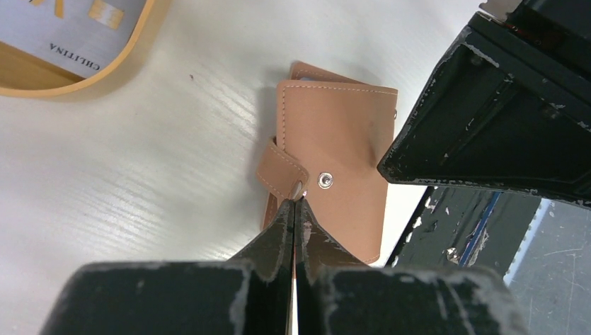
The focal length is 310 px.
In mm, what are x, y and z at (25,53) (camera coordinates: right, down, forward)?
(-105, -44, 119)

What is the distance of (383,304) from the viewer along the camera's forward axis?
3.0cm

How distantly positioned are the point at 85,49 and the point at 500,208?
0.294m

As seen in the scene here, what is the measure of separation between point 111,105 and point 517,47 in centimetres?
16.7

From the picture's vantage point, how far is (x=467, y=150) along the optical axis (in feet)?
0.412

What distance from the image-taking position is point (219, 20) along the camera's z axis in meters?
0.160

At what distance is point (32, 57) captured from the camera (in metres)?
0.121

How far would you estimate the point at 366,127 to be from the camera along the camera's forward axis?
0.572 ft

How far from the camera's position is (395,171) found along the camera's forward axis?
15.6cm

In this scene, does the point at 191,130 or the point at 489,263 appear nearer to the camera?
the point at 191,130

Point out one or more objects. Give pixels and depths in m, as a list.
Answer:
- card holder [335, 132]: 0.165 m
- table [136, 180]: 0.154 m

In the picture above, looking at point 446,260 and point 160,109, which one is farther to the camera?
point 446,260

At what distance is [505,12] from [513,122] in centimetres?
4.1

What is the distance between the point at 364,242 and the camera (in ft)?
0.611

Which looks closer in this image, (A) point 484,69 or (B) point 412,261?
(A) point 484,69

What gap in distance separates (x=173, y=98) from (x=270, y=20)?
6.8cm

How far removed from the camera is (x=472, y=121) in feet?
0.395

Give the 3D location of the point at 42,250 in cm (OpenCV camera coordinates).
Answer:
(-11.8, 3.9, 14.3)
